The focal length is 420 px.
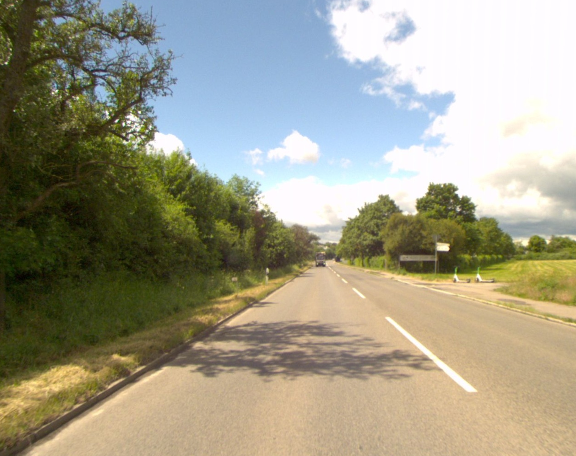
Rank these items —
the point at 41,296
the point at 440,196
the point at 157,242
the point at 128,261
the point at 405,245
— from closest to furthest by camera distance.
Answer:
the point at 41,296
the point at 128,261
the point at 157,242
the point at 405,245
the point at 440,196

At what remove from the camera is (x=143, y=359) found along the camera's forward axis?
654cm

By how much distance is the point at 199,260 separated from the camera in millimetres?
23114

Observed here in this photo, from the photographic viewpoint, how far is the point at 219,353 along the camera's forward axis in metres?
7.75

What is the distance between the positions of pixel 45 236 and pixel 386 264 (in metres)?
61.0

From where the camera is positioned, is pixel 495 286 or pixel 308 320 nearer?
pixel 308 320

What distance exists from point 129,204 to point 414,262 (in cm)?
4480

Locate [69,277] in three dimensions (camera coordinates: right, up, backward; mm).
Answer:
(-5608, -1342, -11316)

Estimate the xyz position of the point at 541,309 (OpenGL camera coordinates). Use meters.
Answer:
(8.47, -2.71, -13.08)

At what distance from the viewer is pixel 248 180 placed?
43569mm

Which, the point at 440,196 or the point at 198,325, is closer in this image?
the point at 198,325

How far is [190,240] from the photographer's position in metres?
20.8

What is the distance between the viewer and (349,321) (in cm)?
1109

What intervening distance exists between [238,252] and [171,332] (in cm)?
2221

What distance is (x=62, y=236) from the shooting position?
35.3 ft

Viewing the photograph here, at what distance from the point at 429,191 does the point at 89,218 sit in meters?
66.3

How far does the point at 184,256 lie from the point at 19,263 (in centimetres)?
1301

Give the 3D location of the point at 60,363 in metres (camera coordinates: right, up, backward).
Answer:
(-4.00, -2.43, -7.60)

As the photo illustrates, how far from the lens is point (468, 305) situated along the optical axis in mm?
14637

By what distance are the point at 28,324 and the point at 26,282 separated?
7.24 ft

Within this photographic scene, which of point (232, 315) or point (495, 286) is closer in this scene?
point (232, 315)

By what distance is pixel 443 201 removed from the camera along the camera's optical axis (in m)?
69.2

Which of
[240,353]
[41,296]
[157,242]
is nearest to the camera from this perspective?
[240,353]
